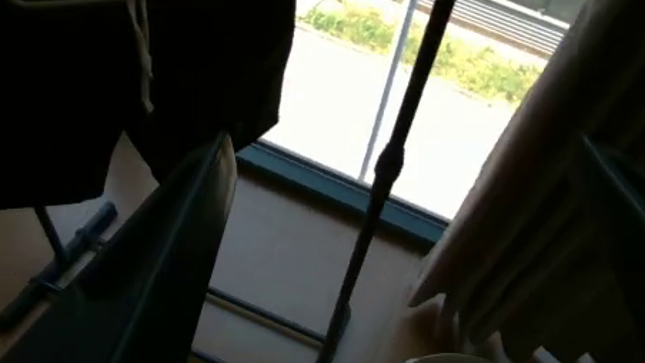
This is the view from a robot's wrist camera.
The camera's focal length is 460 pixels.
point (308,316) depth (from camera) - 117.7 centimeters
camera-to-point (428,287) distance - 108.8 centimeters
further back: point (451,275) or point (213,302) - point (213,302)
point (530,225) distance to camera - 83.7 centimeters
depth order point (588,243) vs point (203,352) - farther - point (203,352)
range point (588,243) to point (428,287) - 40.1 centimeters
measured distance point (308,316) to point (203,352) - 25.8 centimeters
